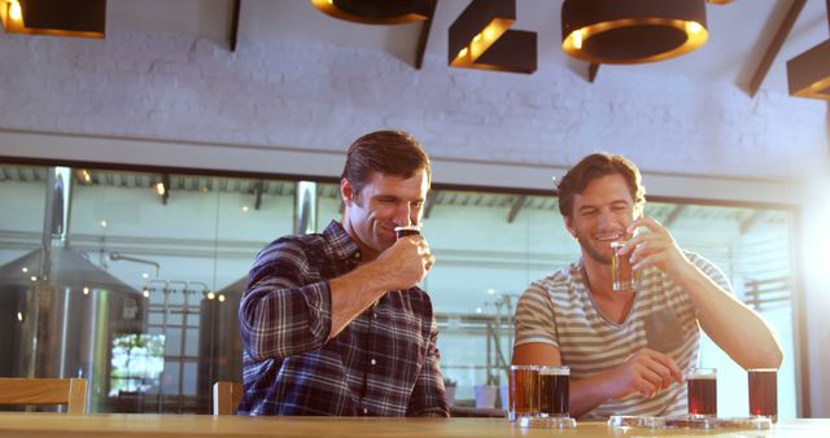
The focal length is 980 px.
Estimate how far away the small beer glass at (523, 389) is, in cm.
165.9
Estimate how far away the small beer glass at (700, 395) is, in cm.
169.8
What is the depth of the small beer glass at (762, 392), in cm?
178.7
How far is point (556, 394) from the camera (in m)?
1.625
